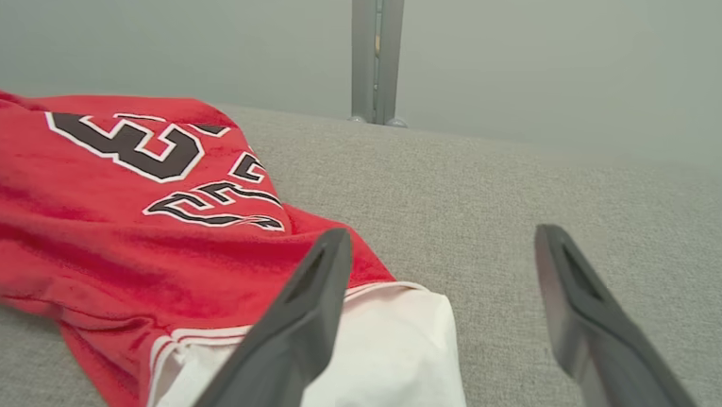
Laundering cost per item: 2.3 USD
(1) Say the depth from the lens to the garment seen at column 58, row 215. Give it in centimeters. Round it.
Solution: I'd say 25 centimetres.
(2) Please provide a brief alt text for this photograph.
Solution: Robot gripper above crumpled fabric on a grey surface
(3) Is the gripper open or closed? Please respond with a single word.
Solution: Open
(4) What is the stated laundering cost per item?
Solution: 2.3 USD
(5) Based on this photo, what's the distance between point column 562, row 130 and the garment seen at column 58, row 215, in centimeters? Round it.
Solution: Somewhere around 70 centimetres.
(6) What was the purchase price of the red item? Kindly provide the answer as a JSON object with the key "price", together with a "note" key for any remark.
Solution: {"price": null, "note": "The purchase price cannot be determined from the photograph."}
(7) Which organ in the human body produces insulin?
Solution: The pancreas
